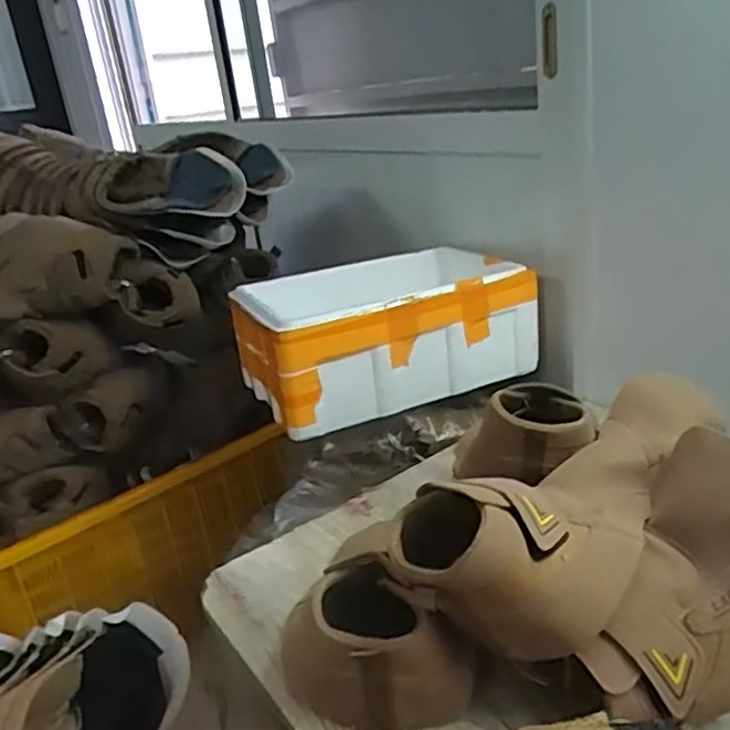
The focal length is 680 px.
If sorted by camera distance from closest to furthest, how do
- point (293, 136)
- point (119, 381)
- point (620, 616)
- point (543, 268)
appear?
point (620, 616)
point (543, 268)
point (119, 381)
point (293, 136)

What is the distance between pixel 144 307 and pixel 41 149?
0.409m

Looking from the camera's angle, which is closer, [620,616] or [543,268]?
[620,616]

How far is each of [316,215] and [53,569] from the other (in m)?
1.151

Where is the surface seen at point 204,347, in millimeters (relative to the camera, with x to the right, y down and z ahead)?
(-334, -38, 1428)

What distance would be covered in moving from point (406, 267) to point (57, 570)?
0.802 metres

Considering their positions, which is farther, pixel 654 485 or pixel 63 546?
pixel 63 546

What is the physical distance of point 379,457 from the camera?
39.47 inches

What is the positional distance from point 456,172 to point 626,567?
38.29 inches

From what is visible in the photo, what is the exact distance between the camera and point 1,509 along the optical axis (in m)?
1.120

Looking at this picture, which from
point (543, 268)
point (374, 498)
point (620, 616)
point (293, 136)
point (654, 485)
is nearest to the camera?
point (620, 616)

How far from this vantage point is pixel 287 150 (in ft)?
5.727

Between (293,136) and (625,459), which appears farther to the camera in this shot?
(293,136)

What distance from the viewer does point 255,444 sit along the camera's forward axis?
1416 mm

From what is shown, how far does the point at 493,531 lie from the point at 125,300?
85.7 centimetres

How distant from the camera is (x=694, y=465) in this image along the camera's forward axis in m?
0.545

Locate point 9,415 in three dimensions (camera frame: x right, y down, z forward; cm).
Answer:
(-58.7, 8.3, 114.4)

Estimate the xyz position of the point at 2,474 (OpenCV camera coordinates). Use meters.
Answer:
(-0.606, 0.182, 1.164)

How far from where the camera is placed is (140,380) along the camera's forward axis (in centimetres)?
119.4

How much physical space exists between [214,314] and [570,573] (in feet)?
3.300

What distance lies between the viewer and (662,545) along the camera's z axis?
52.9cm

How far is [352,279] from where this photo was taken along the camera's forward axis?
1153 millimetres

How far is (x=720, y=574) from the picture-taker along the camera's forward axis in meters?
0.502
